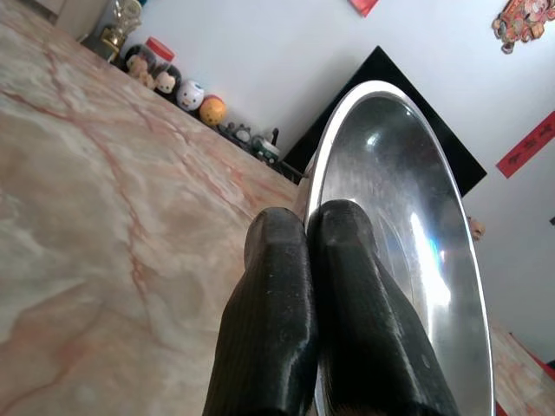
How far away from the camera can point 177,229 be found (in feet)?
1.381

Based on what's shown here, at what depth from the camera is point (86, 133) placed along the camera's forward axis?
454 millimetres

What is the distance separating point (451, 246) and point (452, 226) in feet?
0.046

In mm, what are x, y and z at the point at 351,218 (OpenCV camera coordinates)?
(19, 3, 93)

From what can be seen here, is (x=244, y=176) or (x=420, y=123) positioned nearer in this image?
(x=420, y=123)

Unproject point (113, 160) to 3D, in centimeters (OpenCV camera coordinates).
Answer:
(-21.1, -5.9, 44.4)

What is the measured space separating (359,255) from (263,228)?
24 mm

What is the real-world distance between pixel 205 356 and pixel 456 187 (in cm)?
24.0

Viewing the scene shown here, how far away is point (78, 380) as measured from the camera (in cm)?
22.0

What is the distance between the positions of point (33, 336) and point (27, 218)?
0.367 ft

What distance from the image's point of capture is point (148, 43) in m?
1.158

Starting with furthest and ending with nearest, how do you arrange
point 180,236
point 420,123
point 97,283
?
point 180,236, point 97,283, point 420,123

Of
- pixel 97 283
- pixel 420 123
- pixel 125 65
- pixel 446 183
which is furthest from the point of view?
pixel 125 65

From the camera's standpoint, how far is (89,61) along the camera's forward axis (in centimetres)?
65.5

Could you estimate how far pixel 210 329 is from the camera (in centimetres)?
33.0

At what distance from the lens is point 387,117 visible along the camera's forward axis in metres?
0.183

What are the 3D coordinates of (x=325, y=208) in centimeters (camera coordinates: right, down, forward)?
(1.3, 0.0, 10.0)

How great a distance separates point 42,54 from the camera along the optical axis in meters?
0.549

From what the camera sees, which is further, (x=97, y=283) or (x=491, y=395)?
(x=97, y=283)

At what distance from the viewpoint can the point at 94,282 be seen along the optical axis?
284 mm

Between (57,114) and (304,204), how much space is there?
0.460 m

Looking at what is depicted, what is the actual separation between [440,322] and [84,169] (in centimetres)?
37.9

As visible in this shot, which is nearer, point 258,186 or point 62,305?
point 62,305
